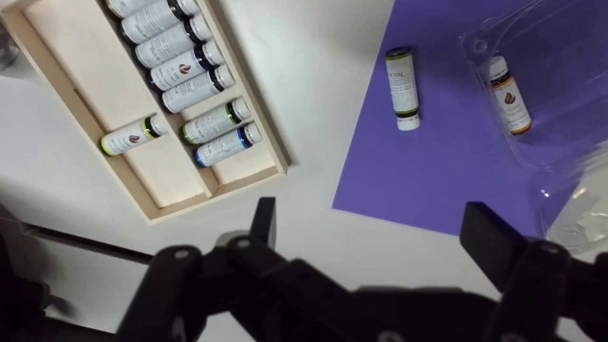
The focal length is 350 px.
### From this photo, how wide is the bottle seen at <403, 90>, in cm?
About 2.4 cm, judging by the image.

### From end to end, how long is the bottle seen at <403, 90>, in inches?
3.2 in, roughly.

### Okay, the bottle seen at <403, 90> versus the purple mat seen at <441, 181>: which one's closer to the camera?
It looks like the bottle is nearer.

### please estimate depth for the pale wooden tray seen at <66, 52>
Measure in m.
Roughly 0.357 m.

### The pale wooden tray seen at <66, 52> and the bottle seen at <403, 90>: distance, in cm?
It comes to 34.3 cm.

